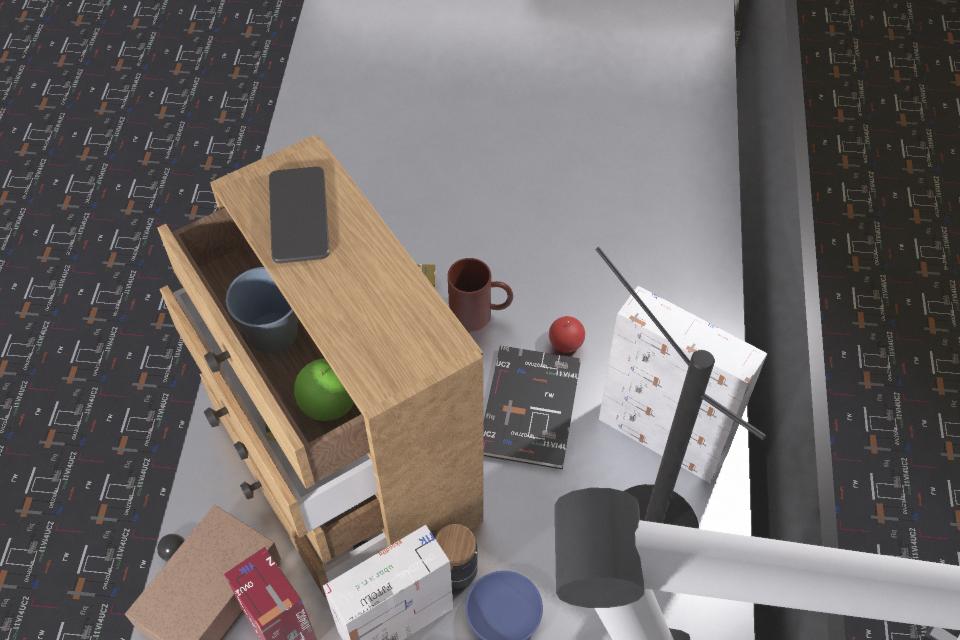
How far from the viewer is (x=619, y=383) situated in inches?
66.94

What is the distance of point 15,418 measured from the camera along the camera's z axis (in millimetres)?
2801

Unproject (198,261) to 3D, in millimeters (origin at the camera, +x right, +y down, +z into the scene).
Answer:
(-378, -79, 1532)

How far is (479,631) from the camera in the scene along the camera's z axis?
161.7 centimetres

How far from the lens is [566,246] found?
6.602 feet

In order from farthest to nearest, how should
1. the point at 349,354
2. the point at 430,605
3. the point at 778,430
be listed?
the point at 778,430
the point at 430,605
the point at 349,354

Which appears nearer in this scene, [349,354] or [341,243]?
[349,354]

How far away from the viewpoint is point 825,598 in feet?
3.565

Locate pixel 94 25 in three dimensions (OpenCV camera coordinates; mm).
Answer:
(-1206, -922, 3569)

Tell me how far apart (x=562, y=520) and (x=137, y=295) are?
218.2 centimetres

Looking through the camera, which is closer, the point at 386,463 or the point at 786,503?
the point at 386,463

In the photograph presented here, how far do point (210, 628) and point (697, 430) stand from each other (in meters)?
0.745

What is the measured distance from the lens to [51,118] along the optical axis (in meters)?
3.352

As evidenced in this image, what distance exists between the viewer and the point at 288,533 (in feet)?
5.498

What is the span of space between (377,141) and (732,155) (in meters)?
0.665

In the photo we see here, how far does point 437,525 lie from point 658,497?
1.037 ft

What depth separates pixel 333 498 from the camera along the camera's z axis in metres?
1.427
